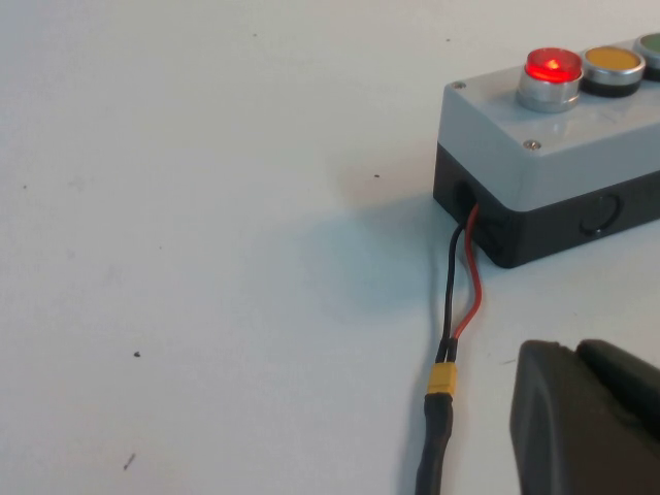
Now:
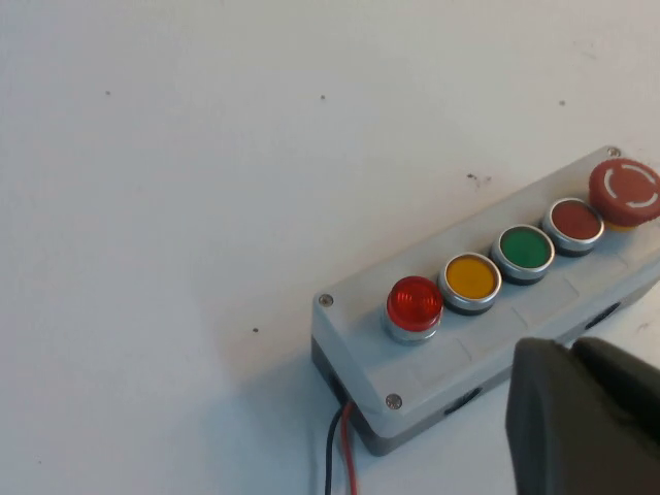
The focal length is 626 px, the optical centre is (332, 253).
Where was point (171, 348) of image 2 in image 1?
[294, 183]
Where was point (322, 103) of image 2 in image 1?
[447, 47]
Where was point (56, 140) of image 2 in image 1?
[206, 60]
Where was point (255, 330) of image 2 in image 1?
[376, 176]
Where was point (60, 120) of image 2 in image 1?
[211, 49]
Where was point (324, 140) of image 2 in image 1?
[448, 68]
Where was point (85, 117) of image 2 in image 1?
[233, 48]
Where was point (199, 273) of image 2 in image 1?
[324, 140]
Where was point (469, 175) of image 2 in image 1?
hidden
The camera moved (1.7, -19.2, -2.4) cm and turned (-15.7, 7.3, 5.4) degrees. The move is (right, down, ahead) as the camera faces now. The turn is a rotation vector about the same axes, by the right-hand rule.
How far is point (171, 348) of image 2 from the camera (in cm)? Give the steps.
In image 1: (294, 183)
Lens distortion: small
With the camera's turn undone = (294, 183) rotated by (15.7, -7.3, -5.4) degrees = (191, 5)
Shift in y = 5 - 348 = -343 px
Pixels from centre = 5 - 253 = -248 px
Depth = (focal length * move down - pixels from centre * move ahead) / shift = (626 * (-19.2) - (-248) * (-2.4)) / (-343) = (-12019.2 - 595.2) / (-343) = -12614.4 / (-343) = 36.8 cm
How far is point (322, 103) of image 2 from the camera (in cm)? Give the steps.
In image 1: (447, 47)
Lens distortion: small
With the camera's turn undone = (447, 47) rotated by (15.7, -7.3, -5.4) degrees = (345, -171)
Shift in y = -171 - 103 = -274 px
Pixels from centre = -171 - 253 = -424 px
Depth = (focal length * move down - pixels from centre * move ahead) / shift = (626 * (-19.2) - (-424) * (-2.4)) / (-274) = (-12019.2 - 1017.6) / (-274) = -13036.8 / (-274) = 47.6 cm
